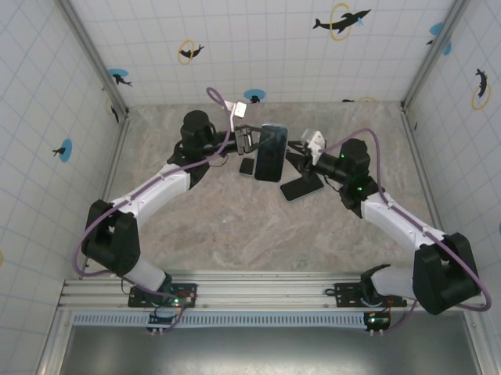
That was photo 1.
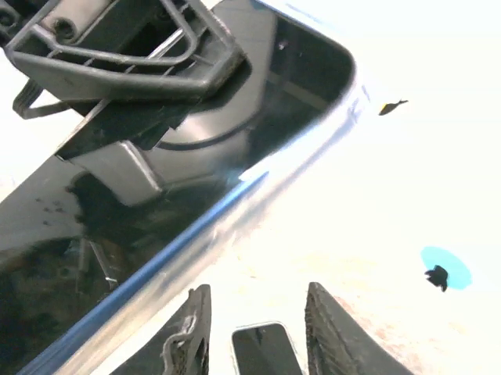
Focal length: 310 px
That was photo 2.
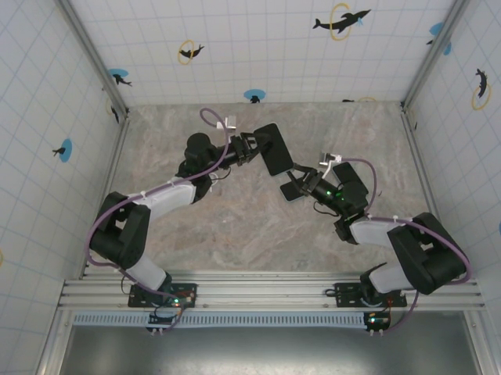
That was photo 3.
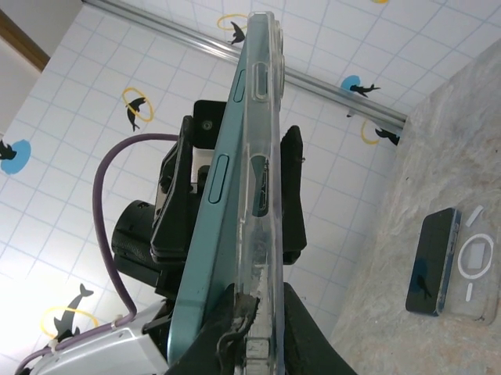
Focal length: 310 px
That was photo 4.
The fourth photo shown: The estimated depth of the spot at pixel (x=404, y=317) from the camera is 432mm.
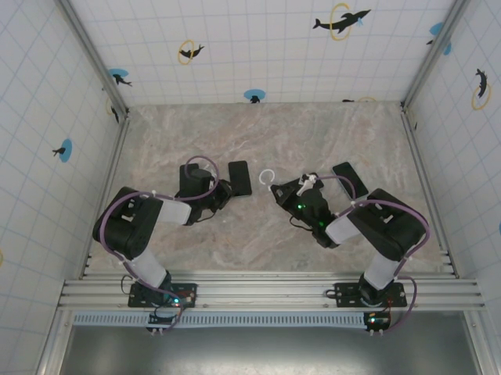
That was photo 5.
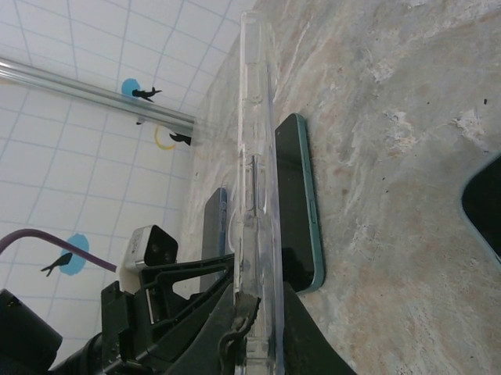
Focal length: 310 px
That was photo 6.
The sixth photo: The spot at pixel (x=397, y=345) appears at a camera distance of 138mm.
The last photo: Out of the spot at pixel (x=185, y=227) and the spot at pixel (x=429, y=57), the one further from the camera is the spot at pixel (x=185, y=227).
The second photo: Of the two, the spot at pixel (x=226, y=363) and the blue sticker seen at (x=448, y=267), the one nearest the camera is the spot at pixel (x=226, y=363).
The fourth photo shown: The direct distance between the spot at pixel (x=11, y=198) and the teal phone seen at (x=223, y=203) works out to 900mm.
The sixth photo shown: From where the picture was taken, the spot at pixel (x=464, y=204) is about 112mm away.
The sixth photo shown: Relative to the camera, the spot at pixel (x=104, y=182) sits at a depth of 697mm.
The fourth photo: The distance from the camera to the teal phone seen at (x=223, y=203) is 97mm.
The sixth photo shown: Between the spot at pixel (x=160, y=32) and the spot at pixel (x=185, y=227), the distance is 375mm.
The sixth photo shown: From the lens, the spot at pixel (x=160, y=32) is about 575mm away.
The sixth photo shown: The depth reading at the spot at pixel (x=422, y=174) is 145mm.
